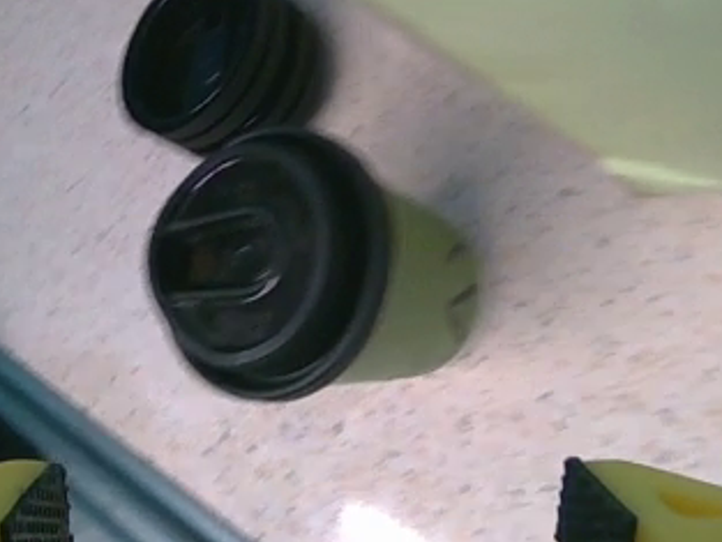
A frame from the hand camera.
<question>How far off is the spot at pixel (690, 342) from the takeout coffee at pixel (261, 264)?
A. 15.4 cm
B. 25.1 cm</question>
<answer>A</answer>
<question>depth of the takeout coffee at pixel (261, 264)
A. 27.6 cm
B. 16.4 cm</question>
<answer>A</answer>
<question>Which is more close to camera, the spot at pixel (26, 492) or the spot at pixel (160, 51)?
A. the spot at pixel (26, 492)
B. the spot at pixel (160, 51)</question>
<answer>A</answer>
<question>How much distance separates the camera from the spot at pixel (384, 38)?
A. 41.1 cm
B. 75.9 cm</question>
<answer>A</answer>
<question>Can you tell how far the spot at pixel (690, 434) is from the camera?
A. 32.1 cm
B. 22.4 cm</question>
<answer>A</answer>
